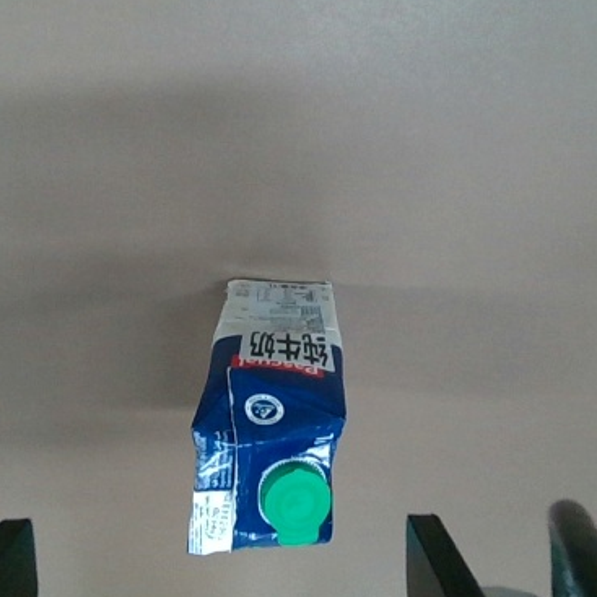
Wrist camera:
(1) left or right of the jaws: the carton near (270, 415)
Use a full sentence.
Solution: Compared with the jaws, the carton near (270, 415) is off to the right.
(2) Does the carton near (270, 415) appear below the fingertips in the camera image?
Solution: No.
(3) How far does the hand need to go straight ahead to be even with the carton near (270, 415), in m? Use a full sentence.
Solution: Projected onto the approach axis, the distance from the fingertips to the carton near (270, 415) comes to 0.121 m.
